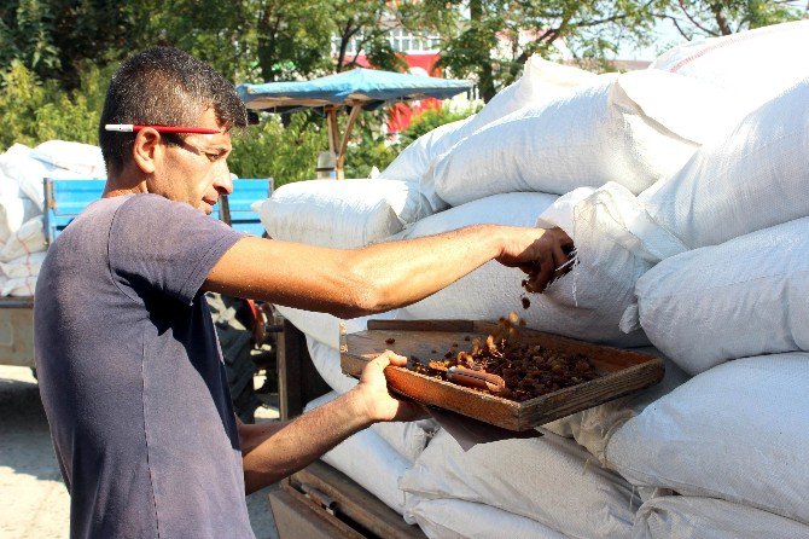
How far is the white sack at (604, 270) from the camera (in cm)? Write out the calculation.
Edges: (613, 182), (613, 340)
Physical size ≈ 30.2 cm
Size in the image = 340 - 182 = 158 px
Focal length ≈ 940 px
Distance = focal length × physical size / size in the image = 940 × 30.2 / 158 = 179.7 cm
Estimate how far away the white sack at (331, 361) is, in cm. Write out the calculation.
Edges: (310, 336), (339, 394)
Physical size ≈ 21.2 cm
Size in the image = √((339 - 310)² + (394 - 336)²) = 65 px
Distance = focal length × physical size / size in the image = 940 × 21.2 / 65 = 306.6 cm
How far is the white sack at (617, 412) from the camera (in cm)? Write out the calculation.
Edges: (656, 350), (578, 447)
Physical size ≈ 23.2 cm
Size in the image = √((656 - 578)² + (447 - 350)²) = 124 px
Distance = focal length × physical size / size in the image = 940 × 23.2 / 124 = 175.9 cm
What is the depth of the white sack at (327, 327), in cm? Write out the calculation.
Edges: (274, 306), (396, 313)
Physical size ≈ 39.2 cm
Size in the image = √((396 - 274)² + (313 - 306)²) = 122 px
Distance = focal length × physical size / size in the image = 940 × 39.2 / 122 = 302.0 cm
